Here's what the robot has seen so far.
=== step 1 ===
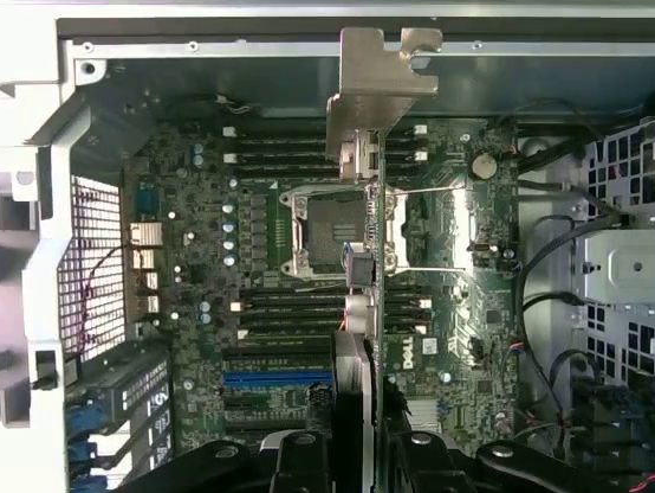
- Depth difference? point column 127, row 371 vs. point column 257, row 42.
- Estimated 0.073 m.
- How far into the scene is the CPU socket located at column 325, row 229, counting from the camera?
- I'd estimate 0.374 m.
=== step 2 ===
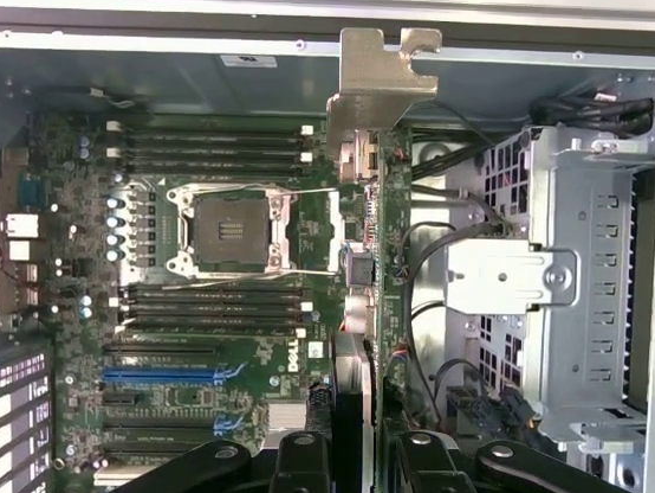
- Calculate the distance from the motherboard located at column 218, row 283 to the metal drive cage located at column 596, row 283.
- ~0.273 m
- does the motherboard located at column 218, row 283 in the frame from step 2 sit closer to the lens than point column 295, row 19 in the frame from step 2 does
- no
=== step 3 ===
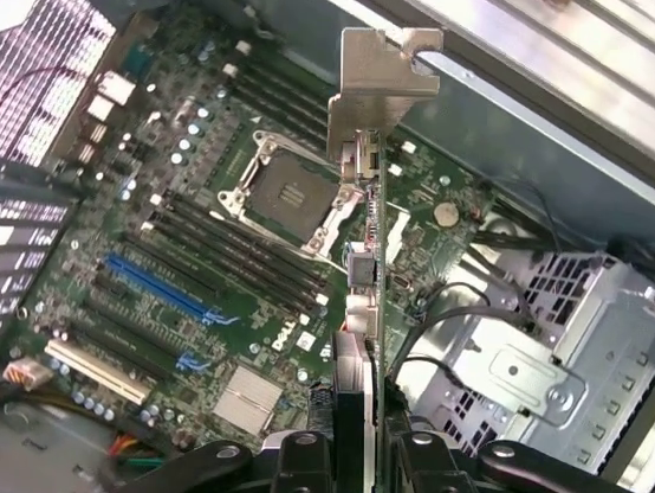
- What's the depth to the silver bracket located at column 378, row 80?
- The depth is 0.119 m.
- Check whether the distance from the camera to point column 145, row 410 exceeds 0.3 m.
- yes
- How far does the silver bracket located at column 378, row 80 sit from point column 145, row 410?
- Around 0.342 m.
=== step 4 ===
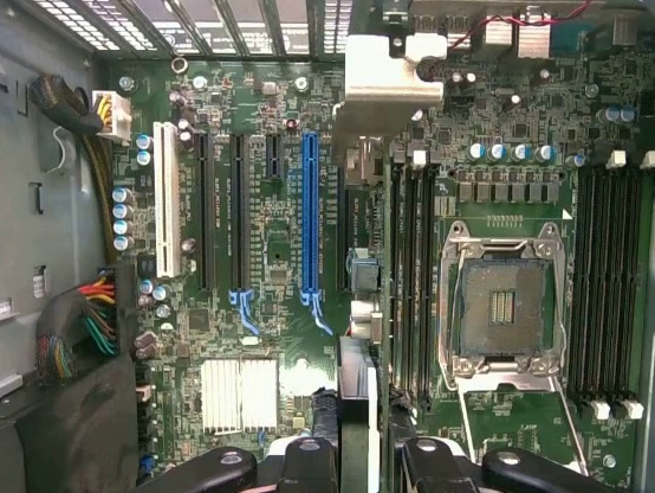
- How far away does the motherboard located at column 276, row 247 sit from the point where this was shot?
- I'd estimate 0.276 m.
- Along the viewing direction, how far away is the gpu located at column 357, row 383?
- About 0.136 m.
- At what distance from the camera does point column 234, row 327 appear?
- Its depth is about 0.277 m.
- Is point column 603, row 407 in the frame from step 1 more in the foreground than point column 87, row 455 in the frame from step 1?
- no
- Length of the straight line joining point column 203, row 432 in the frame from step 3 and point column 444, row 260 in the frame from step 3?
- About 0.241 m, straight-line.
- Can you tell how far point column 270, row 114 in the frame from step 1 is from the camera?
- Depth: 0.370 m.
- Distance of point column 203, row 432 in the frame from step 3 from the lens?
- I'd say 0.374 m.
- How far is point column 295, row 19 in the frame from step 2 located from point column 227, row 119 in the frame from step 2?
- They're about 0.160 m apart.
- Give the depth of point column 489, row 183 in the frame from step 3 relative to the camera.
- That's 0.372 m.
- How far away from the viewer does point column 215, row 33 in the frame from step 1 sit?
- Around 0.226 m.
